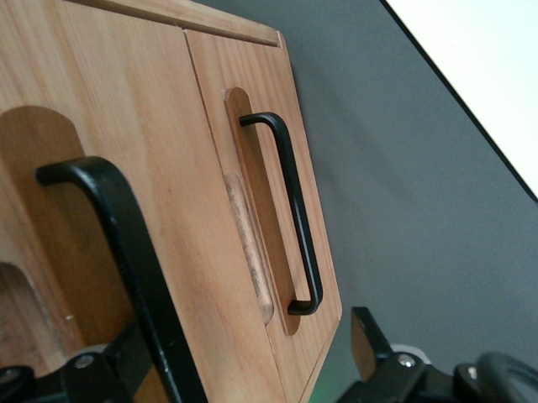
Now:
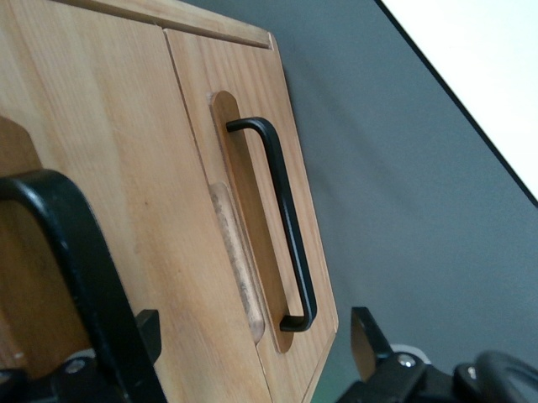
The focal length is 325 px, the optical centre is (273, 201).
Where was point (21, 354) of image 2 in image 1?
[71, 316]
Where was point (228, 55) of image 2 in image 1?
[240, 54]
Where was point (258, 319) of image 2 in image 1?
[267, 303]
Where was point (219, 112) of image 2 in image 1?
[233, 107]
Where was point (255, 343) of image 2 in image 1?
[265, 324]
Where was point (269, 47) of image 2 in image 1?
[278, 45]
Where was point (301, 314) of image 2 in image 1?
[307, 299]
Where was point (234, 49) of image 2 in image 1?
[246, 47]
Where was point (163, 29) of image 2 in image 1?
[183, 30]
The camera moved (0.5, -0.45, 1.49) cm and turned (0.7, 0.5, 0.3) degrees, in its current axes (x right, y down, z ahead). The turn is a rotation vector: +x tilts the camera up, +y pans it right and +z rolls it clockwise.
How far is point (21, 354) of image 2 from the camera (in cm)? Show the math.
Same point in image 1: (71, 316)
Lens distortion: small
Without the rotation = (71, 316) rotated by (-0.7, -0.5, -0.3) degrees = (67, 322)
Disparity in x = 67 - 21 = 46 px
Pixels from centre = 67 - 273 = -206 px
Depth = (focal length * move right - pixels from centre * move ahead) / disparity = (325 * 0.5 - (-206) * 1.49) / 46 = (162.5 - (-306.94)) / 46 = 469.44 / 46 = 10.2 cm
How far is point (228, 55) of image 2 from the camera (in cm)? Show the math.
Same point in image 1: (240, 54)
Lens distortion: small
Without the rotation = (240, 54) rotated by (-0.7, -0.5, -0.3) degrees = (237, 59)
Disparity in x = 237 - 228 = 9 px, too small to triangulate
Estimated depth: about 24.0 cm
